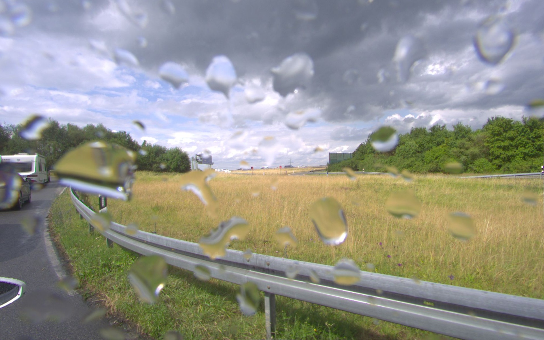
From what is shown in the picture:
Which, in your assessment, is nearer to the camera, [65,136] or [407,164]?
[407,164]

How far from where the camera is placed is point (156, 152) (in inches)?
2915

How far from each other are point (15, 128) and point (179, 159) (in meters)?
35.8

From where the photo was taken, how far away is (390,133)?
66.1 metres

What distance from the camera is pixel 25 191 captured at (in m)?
12.2

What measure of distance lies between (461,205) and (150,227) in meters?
16.9

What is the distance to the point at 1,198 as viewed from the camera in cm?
1055

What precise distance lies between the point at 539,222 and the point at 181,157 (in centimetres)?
7315

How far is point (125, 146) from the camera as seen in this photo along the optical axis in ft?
203

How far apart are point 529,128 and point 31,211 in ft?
184

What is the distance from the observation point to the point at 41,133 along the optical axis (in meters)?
58.8

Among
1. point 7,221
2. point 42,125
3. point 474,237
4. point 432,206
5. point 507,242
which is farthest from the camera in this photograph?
point 42,125

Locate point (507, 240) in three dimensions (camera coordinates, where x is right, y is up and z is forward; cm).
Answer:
(624, -166, 736)

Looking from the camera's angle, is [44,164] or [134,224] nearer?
[134,224]

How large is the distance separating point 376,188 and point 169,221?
17.0m

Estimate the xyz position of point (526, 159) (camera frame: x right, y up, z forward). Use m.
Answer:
(37.33, 2.24, 40.79)

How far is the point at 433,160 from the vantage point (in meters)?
50.6

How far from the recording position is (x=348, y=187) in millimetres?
23445

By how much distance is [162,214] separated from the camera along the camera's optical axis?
9.93 m

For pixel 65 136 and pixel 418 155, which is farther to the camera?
pixel 65 136

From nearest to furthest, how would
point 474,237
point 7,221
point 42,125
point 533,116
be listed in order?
1. point 474,237
2. point 7,221
3. point 533,116
4. point 42,125

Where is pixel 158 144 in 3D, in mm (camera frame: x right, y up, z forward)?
(-30791, 7899, 75407)

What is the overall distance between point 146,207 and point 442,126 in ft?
206
